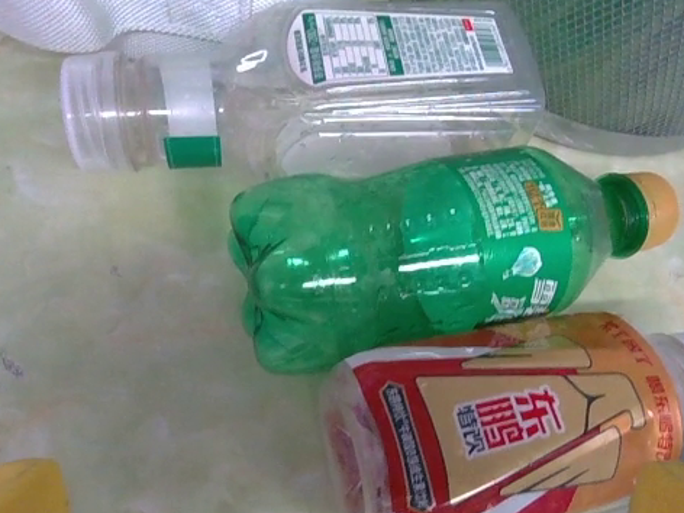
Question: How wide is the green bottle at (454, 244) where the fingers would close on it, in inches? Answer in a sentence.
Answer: From the image, the width of the green bottle at (454, 244) is estimated at 2in.

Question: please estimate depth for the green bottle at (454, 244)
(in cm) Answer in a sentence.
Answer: The camera sees the green bottle at (454, 244) at a depth of 17cm.

